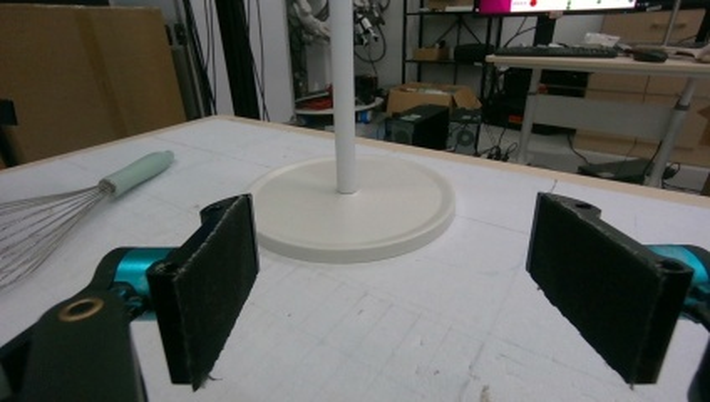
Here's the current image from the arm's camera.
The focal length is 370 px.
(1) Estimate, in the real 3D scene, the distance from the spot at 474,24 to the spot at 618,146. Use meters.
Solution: 1.61
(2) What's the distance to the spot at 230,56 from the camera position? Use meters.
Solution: 1.36
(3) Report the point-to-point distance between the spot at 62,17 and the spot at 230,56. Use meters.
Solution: 0.80
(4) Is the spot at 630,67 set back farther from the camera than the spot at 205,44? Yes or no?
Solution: no
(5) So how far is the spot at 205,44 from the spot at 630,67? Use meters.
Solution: 1.49
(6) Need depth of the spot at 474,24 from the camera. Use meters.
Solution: 3.19
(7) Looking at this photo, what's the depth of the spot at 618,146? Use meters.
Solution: 2.35
